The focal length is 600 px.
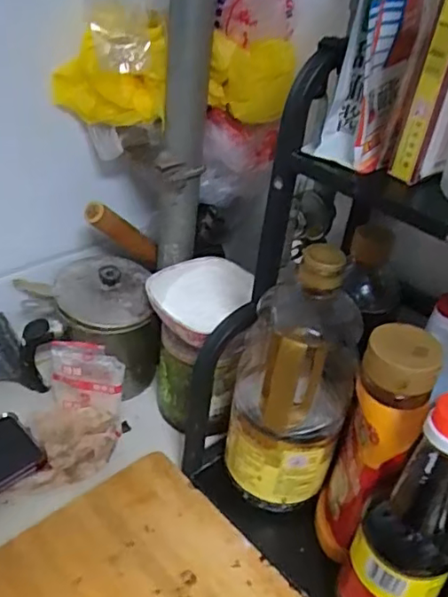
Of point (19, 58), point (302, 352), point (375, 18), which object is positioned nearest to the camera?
point (375, 18)

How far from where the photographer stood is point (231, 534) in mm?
557

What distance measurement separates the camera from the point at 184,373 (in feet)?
2.03

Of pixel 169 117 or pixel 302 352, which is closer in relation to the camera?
pixel 302 352

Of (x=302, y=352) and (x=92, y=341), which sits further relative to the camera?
(x=92, y=341)

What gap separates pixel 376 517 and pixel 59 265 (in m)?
0.45

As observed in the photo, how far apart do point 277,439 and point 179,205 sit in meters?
0.27

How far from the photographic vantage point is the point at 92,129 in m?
0.63

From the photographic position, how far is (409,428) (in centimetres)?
42.9

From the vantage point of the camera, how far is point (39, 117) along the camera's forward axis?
2.083 feet

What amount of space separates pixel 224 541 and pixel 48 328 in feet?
0.95

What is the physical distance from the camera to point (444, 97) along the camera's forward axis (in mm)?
372

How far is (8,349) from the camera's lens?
69.0 centimetres

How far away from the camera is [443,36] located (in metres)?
0.35

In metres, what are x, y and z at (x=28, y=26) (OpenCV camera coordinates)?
(-0.185, -0.258, 0.547)

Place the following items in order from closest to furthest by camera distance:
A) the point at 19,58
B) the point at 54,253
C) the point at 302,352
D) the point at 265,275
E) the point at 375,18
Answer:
1. the point at 375,18
2. the point at 302,352
3. the point at 265,275
4. the point at 19,58
5. the point at 54,253

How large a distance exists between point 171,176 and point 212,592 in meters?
0.38

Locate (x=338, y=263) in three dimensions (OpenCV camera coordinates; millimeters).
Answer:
(83, -26, 444)

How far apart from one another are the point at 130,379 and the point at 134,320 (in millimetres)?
89

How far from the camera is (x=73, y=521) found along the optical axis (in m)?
0.56

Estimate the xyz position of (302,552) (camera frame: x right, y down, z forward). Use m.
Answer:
(0.070, 0.228, 0.549)

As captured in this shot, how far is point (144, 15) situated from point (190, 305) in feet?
0.98

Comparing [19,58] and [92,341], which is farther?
[92,341]
